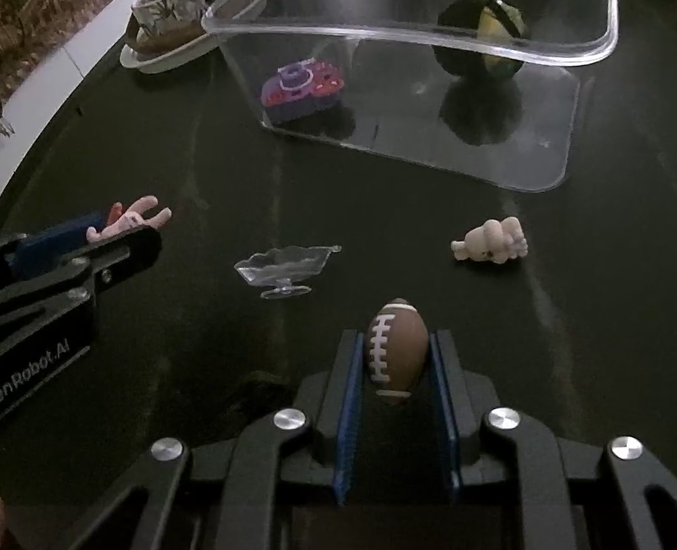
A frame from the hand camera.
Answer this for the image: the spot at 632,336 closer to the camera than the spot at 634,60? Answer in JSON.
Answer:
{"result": true}
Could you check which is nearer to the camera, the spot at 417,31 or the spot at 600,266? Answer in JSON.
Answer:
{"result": "spot at 417,31"}
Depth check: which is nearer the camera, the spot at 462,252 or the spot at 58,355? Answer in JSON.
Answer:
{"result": "spot at 58,355"}
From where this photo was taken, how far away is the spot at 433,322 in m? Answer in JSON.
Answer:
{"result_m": 0.187}
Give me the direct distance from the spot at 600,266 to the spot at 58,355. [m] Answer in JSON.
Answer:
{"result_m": 0.225}
